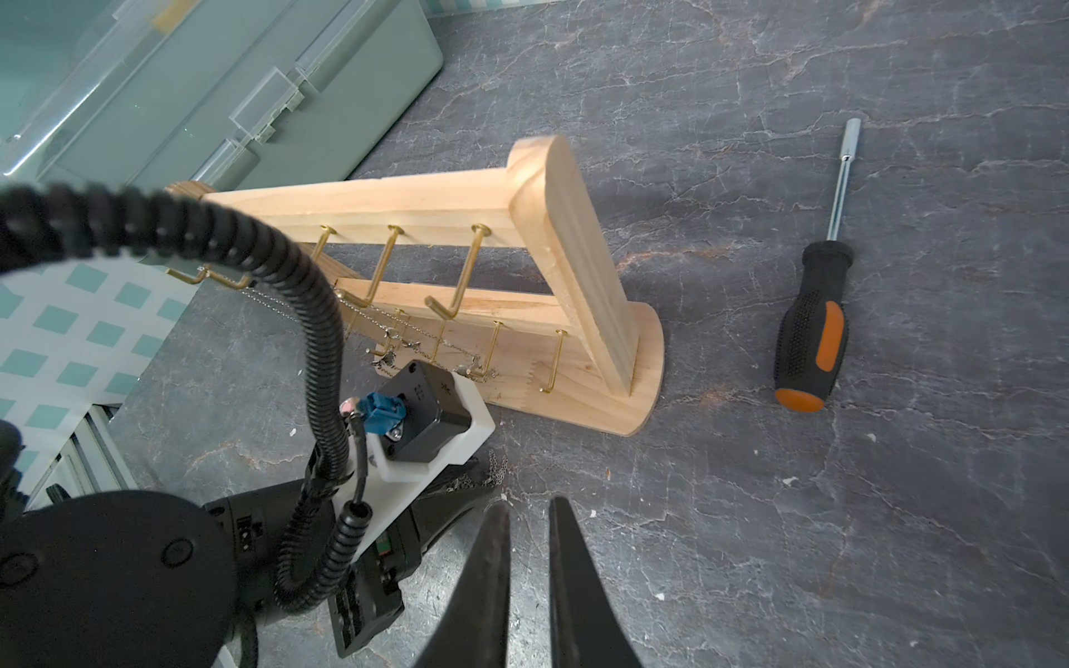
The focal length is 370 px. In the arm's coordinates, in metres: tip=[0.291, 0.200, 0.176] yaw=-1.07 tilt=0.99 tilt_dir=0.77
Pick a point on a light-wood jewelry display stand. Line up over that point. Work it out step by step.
Light-wood jewelry display stand: at (569, 358)
Where the gripper would land: (627, 533)
Offset right in the picture: about -0.027 m
Offset up in the picture: about 0.107 m
Picture right, in the arm's axes = (cos(yaw), sin(yaw)) = (cos(-1.07), sin(-1.07)) = (0.480, -0.877)
Picture up, in the arm's axes = (-sin(yaw), cos(yaw)) = (0.877, 0.480)
Move = offset right * picture right + offset up * picture up = -0.027 * (0.480, -0.877) + 0.107 * (0.877, 0.480) = (0.081, 0.075) m
Target = tip + move = (0.291, 0.200) + (0.081, 0.075) = (0.372, 0.275) m
Distance to move = sqrt(0.081^2 + 0.075^2) = 0.110 m
Lined up before the move (within 0.02 m)? 0.110 >= 0.02, so no
